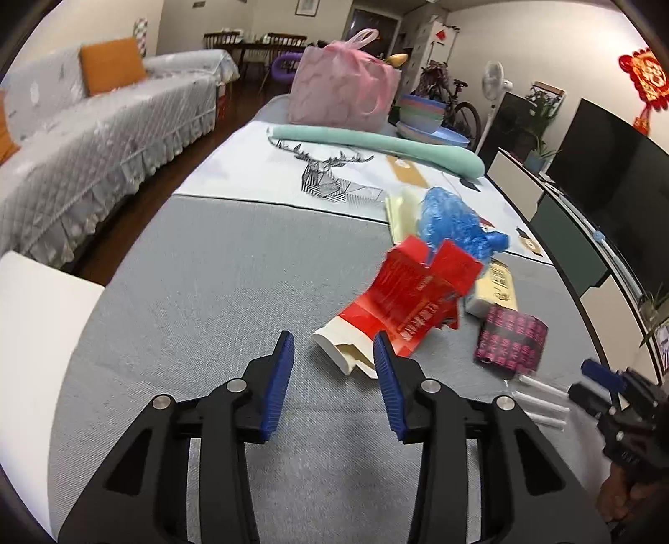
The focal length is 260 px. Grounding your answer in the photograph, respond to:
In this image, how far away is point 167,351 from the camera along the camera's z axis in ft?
0.440

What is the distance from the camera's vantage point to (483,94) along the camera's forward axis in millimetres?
1551

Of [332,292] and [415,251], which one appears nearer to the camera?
[415,251]

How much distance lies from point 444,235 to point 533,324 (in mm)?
117

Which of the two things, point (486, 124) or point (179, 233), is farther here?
point (486, 124)

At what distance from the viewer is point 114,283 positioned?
152 millimetres

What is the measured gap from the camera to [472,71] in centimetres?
206.9

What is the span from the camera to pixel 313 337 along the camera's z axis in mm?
156

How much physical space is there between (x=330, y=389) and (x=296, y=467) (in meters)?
0.053

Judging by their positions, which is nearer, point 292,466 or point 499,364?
point 292,466

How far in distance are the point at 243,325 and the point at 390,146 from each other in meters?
0.430

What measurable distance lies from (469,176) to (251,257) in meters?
0.514

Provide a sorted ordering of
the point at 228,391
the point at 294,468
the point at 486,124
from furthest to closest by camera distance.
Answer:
the point at 486,124, the point at 294,468, the point at 228,391

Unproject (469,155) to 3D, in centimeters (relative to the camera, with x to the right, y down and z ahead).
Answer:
(30.0, -26.3, 47.5)

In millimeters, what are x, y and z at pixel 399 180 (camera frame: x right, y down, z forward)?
(102, -146, 380)

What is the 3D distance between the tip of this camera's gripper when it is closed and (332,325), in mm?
35

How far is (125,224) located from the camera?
68.6 centimetres

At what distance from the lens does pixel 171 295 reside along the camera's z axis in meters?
0.162

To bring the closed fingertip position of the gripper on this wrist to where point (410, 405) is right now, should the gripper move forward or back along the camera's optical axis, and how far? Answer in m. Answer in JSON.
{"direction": "back", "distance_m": 0.060}

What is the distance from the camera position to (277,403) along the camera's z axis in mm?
80

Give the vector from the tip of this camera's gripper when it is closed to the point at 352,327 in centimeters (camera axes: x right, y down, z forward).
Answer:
(1.2, 0.2, 3.8)

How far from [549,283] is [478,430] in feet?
1.233

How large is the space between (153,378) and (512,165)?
188.4 cm

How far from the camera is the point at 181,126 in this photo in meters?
0.954

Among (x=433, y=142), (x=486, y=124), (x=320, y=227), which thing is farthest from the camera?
(x=486, y=124)

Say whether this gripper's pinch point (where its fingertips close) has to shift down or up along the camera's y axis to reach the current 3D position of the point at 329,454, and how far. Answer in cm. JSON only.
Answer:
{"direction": "down", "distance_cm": 6.6}

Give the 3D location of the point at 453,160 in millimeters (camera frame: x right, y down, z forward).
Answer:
(253, -241, 471)
